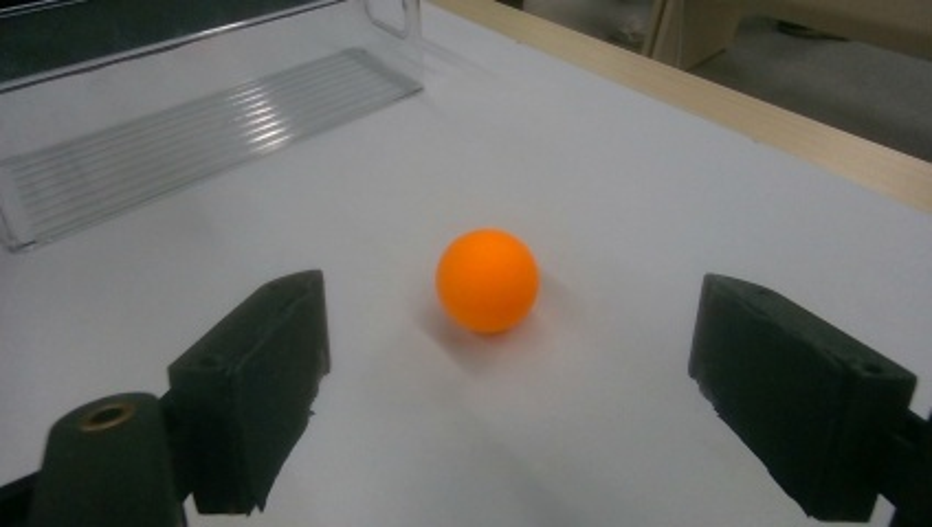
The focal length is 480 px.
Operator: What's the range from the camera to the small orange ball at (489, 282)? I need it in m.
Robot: roughly 0.174 m
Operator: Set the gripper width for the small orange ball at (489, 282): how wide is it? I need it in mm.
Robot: roughly 39 mm
